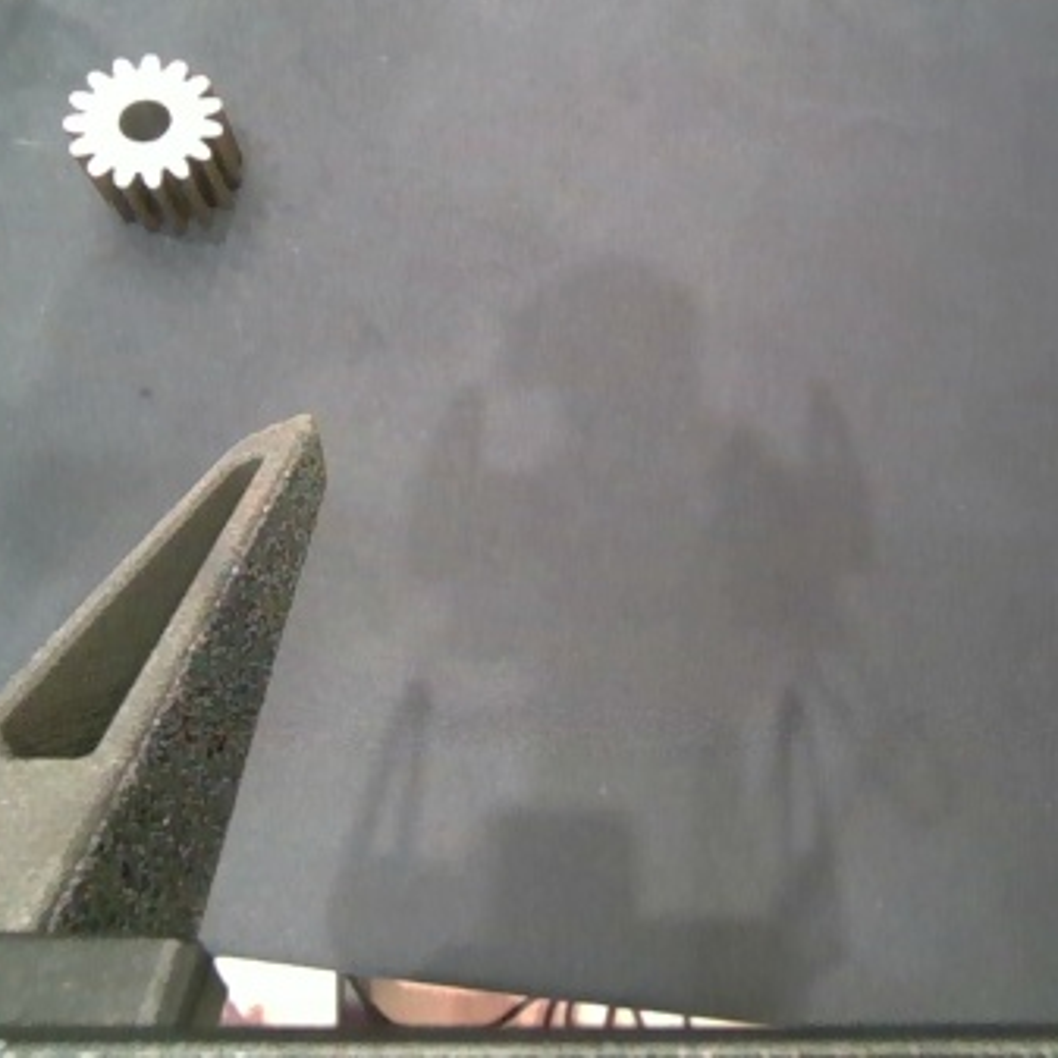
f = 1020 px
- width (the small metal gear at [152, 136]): 4.0 cm
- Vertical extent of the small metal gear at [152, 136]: 2.4 cm
